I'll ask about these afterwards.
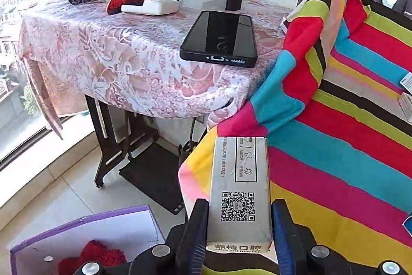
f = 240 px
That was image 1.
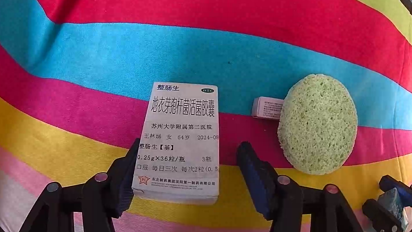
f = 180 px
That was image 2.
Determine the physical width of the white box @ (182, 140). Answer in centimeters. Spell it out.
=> Four centimetres
